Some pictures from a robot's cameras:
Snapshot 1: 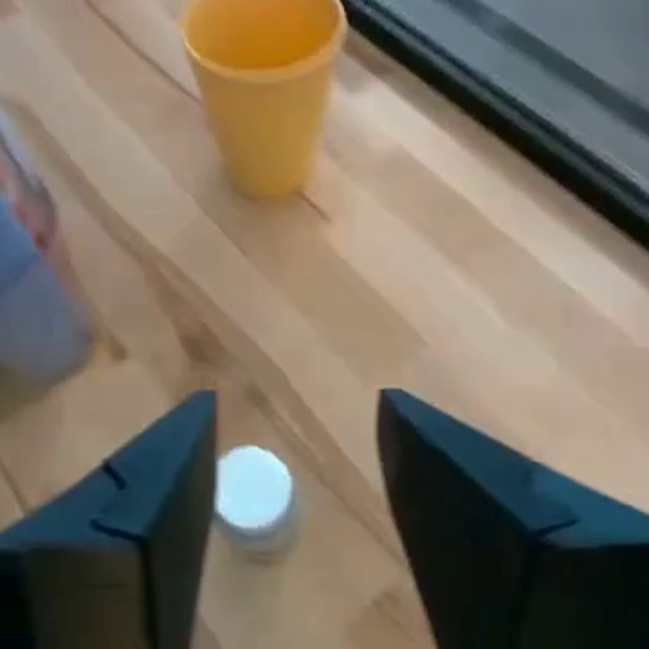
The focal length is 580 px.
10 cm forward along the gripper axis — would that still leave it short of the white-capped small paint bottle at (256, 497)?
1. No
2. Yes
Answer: 1
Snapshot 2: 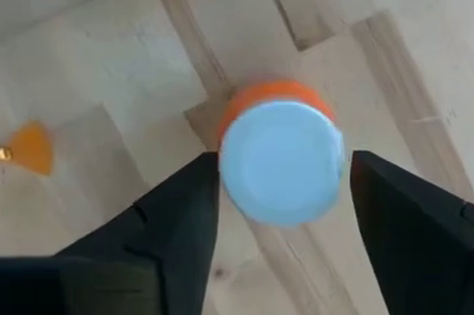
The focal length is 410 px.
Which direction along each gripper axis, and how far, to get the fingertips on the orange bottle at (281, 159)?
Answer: 0.5 cm to the left; 1.2 cm up; 1.4 cm back.
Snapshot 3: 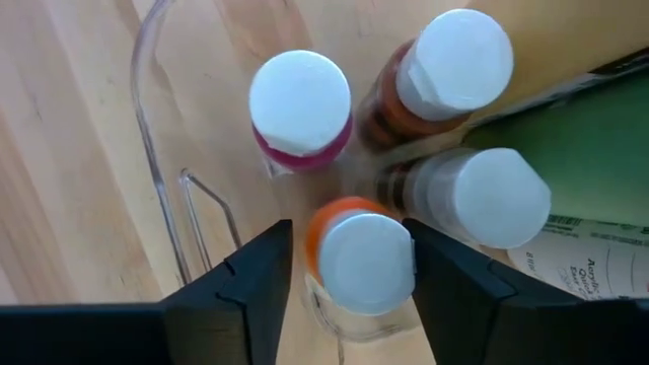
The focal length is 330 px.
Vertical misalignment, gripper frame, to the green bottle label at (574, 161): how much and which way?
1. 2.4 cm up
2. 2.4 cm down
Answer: 1
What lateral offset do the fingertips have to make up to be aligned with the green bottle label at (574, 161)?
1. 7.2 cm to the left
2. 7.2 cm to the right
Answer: 2
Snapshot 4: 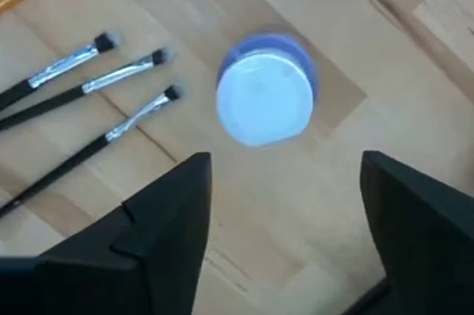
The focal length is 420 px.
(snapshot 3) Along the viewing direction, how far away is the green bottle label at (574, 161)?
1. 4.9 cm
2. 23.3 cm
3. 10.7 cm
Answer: 3
